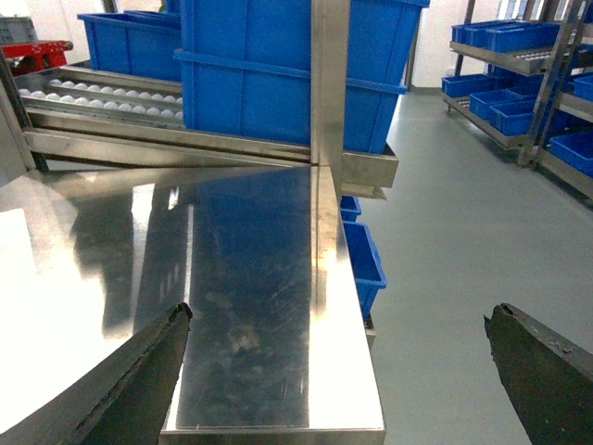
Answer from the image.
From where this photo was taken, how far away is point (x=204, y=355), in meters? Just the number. 0.347
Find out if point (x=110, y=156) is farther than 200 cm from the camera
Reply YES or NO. NO
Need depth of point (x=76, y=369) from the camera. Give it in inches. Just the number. 13.2
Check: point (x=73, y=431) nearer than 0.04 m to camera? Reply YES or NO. NO
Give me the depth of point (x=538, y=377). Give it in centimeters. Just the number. 7.9
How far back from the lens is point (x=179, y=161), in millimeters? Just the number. 777
